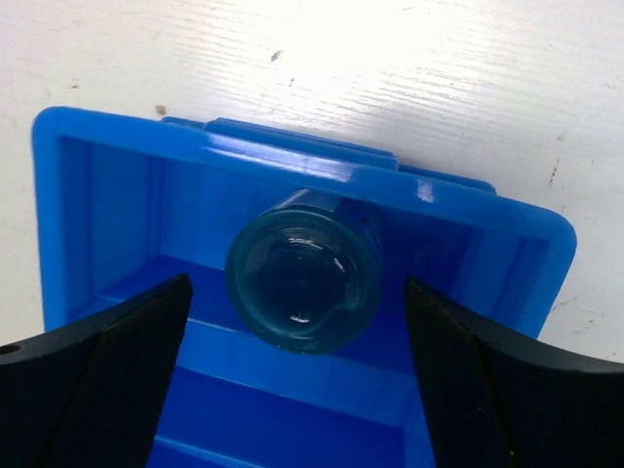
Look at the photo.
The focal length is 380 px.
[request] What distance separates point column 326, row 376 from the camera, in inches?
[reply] It's about 9.9 inches away.
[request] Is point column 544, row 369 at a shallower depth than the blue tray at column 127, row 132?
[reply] yes
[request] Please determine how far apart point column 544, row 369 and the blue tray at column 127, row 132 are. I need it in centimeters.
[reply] That's roughly 14.3 centimeters.
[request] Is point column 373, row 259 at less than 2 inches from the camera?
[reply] no
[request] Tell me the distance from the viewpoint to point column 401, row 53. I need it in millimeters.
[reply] Approximately 187 millimeters.
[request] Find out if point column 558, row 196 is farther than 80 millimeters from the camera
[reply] yes
